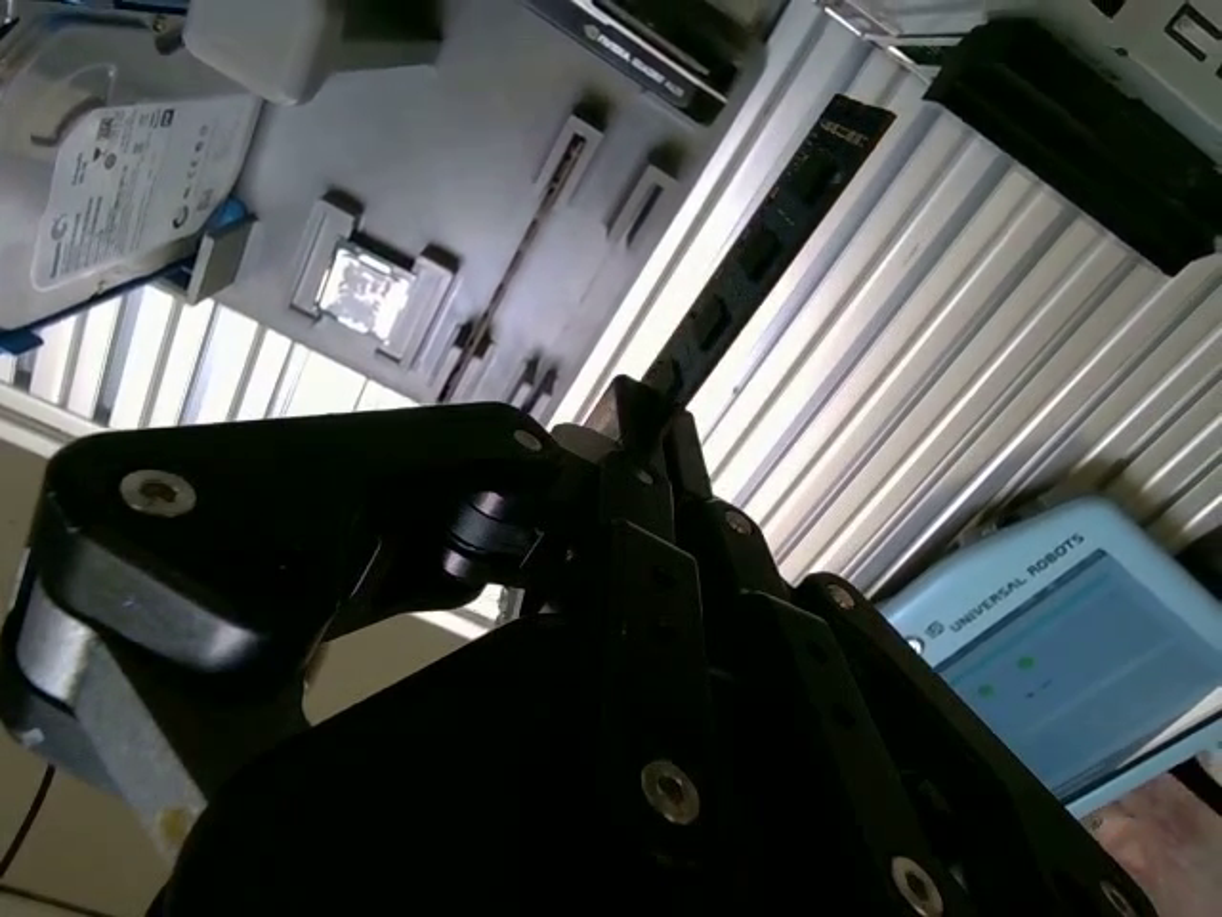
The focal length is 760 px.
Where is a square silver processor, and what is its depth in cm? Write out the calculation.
Position in the image: (367, 291)
Edges: (327, 275), (403, 311)
Apparent span = √((403 - 327)² + (311 - 275)²) = 84 px
Real span ≈ 3.6 cm
Distance = focal length · real span / apparent span = 760 · 3.6 / 84 = 32.6 cm
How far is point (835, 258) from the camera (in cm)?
34.0
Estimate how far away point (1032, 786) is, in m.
0.090
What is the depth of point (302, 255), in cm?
33.1
